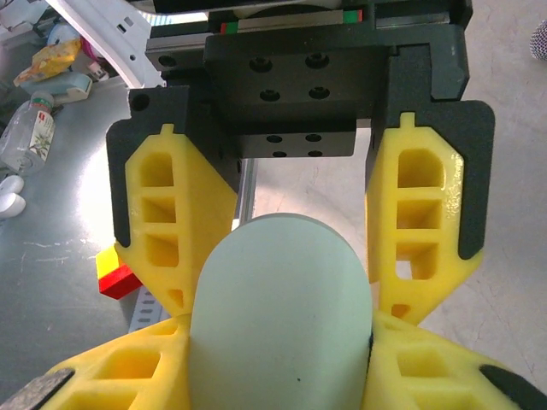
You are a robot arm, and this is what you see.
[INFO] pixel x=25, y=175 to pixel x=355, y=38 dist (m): 0.738
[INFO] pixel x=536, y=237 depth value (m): 0.307
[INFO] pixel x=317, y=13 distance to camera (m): 0.094
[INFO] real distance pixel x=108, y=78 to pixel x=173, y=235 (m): 0.785
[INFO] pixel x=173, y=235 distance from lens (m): 0.099
